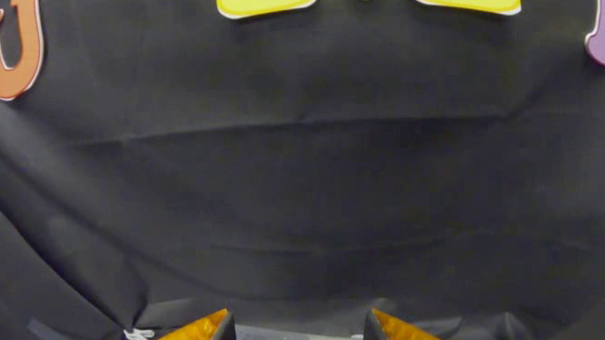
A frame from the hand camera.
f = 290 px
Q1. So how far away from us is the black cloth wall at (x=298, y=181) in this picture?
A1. around 0.477 m

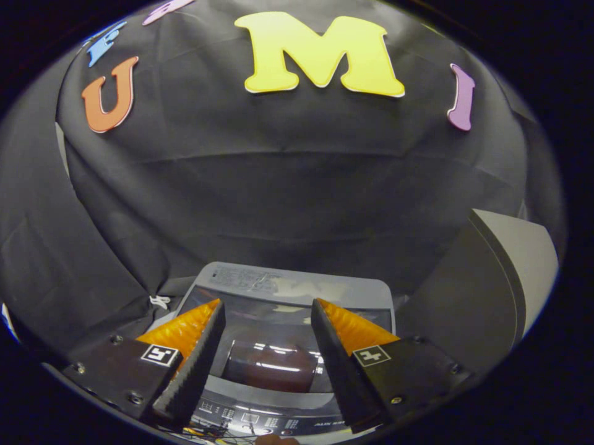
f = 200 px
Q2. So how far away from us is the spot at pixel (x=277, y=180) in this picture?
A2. around 0.512 m

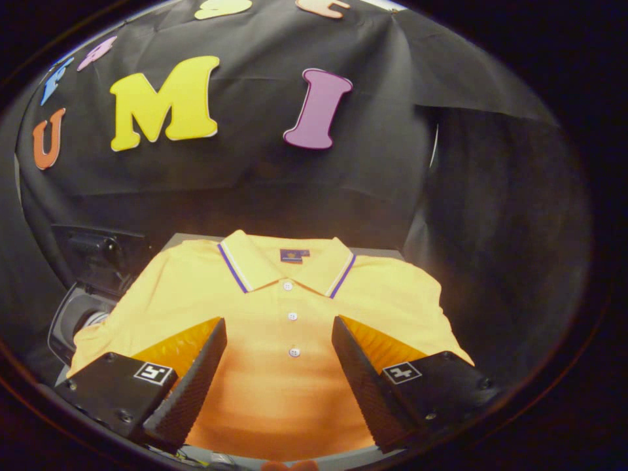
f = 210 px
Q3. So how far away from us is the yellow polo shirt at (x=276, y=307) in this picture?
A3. around 0.177 m

